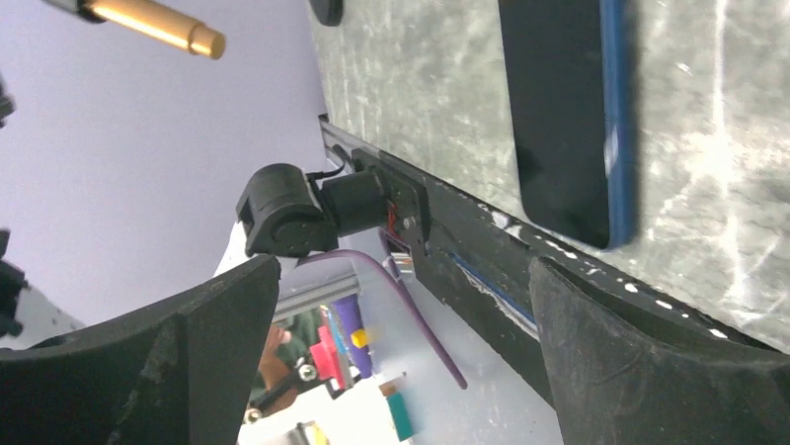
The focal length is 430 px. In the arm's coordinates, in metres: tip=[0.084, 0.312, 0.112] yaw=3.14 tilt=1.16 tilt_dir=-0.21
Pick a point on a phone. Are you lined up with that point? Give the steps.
Phone: at (563, 9)
Going straight down, the gripper lands at: (612, 196)
Error right in the image ≈ -0.052 m
Error up in the image ≈ 0.061 m
Image right, in the arm's axes = (cos(yaw), sin(yaw)) = (cos(3.14), sin(3.14)) = (-1.000, 0.002)
Image up, in the arm's axes = (-sin(yaw), cos(yaw)) = (-0.002, -1.000)
Move = error right × image right + error up × image up = -0.052 × (-1.000, 0.002) + 0.061 × (-0.002, -1.000) = (0.052, -0.061) m
Target = tip + move = (0.084, 0.312) + (0.052, -0.061) = (0.136, 0.251) m
Distance to move = √(0.052² + (-0.061)²) = 0.080 m
Lined up (within 0.02 m)? 0.080 ≥ 0.02, so no
